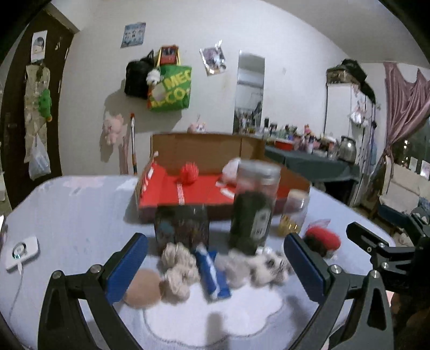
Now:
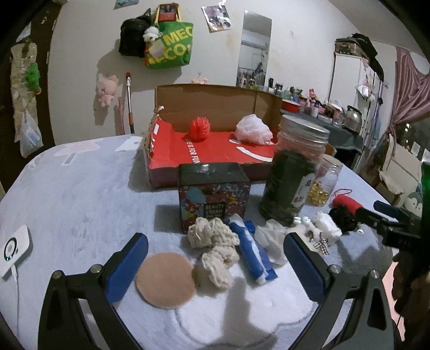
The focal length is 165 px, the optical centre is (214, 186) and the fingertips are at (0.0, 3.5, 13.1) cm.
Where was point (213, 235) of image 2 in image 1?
[176, 256]
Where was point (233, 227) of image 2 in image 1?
[198, 254]
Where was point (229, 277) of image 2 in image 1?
[184, 288]
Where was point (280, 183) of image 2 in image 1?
[240, 219]
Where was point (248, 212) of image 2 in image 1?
[217, 244]
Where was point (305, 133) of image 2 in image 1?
[256, 176]
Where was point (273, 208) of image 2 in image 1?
[238, 241]
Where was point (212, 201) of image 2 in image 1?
[179, 232]
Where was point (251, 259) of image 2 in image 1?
[208, 279]
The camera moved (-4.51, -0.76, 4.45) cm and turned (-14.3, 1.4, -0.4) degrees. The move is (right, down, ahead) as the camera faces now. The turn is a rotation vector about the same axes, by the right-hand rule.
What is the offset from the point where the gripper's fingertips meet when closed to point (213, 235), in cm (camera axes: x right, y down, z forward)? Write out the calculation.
Same point in image 1: (176, 256)
Lens distortion: too large to triangulate
Estimated depth ≈ 13.5 cm
Right of the camera = (x - centre x) × depth / focal length = (213 - 214) × 13.5 / 165 = -0.1 cm
Down from the camera = (y - centre y) × depth / focal length = (235 - 186) × 13.5 / 165 = 4.0 cm
From the fingertips = (right, down, depth) - fingertips = (-0.1, 4.0, 13.5) - (0.0, 3.5, 13.1) = (-0.1, 0.5, 0.4) cm
If I closed now, would that point be between the fingertips? yes
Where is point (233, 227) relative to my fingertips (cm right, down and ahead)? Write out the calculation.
Same point in image 1: (198, 254)
Lens distortion: small
Without the rotation = (198, 254) rotated by (14.3, -1.4, 0.4) degrees = (195, 209)
Parallax in x = 195 - 233 = -38 px
Pixels from centre = 195 - 214 = -19 px
Depth = (focal length × move right - pixels from centre × move ahead) / parallax = (165 × (-4.51) - (-19) × 4.45) / (-38) = (-744.15 - (-84.55)) / (-38) = -659.6 / (-38) = 17.4 cm
Right of the camera ≈ 2.1 cm
Down from the camera ≈ 4.5 cm
From the fingertips = (right, down, depth) - fingertips = (2.1, 4.5, 17.4) - (0.0, 3.5, 13.1) = (2.1, 1.0, 4.3) cm
If I closed now, would that point be between the fingertips? no
